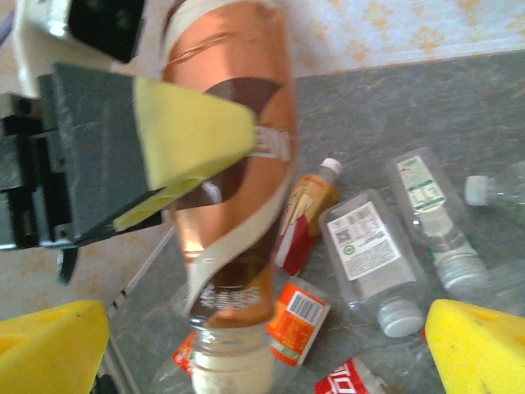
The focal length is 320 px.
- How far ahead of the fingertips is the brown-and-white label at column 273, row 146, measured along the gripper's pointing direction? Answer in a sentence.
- Counting only the direction the gripper points, the brown-and-white label at column 273, row 146 is ahead of the jaw tips by 5.4 cm.
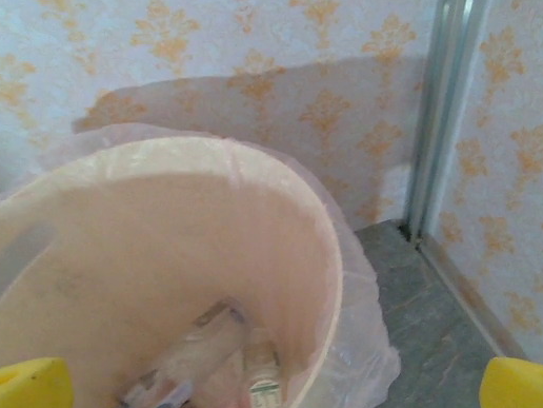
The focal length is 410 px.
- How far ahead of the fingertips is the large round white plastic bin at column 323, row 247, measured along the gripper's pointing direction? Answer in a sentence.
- Counting only the direction the gripper points, the large round white plastic bin at column 323, row 247 is ahead of the jaw tips by 15.1 cm.
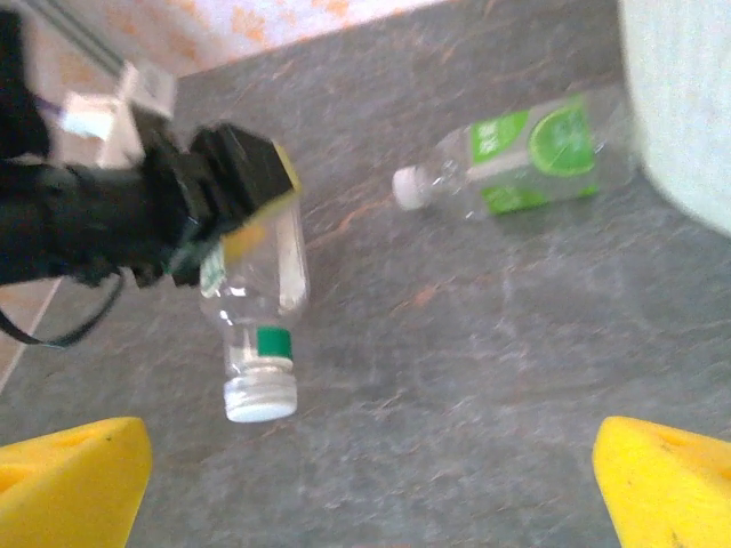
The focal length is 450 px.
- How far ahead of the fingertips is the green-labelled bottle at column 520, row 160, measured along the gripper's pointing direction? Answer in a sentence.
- Counting only the direction the gripper points, the green-labelled bottle at column 520, row 160 is ahead of the jaw tips by 22.1 cm.
